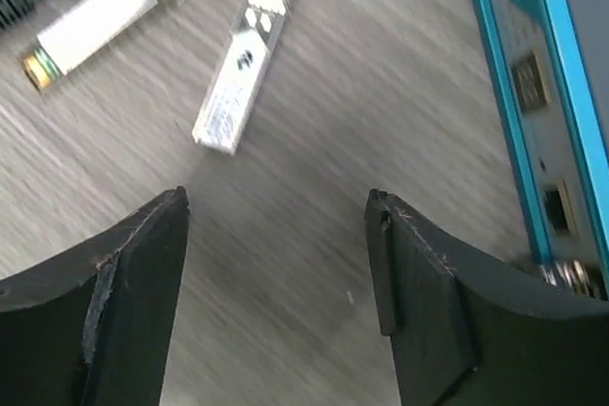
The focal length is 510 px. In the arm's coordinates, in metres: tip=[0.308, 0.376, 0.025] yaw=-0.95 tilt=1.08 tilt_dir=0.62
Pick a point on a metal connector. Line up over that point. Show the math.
Metal connector: at (92, 24)
Where the gripper would land: (278, 210)
Error right in the picture ≈ -0.057 m
Error up in the picture ≈ 0.054 m
Picture right, in the arm's axes = (cos(yaw), sin(yaw)) = (cos(-0.95), sin(-0.95)) = (0.582, -0.813)
Picture up, in the arm's axes = (-sin(yaw), cos(yaw)) = (0.813, 0.582)
Move = error right * picture right + error up * picture up = -0.057 * (0.582, -0.813) + 0.054 * (0.813, 0.582) = (0.011, 0.078) m
Target = tip + move = (0.308, 0.376) + (0.011, 0.078) = (0.319, 0.454) m
Length of the move = sqrt(0.011^2 + 0.078^2) = 0.079 m
Lined up to begin with (within 0.02 m)? 0.079 >= 0.02, so no
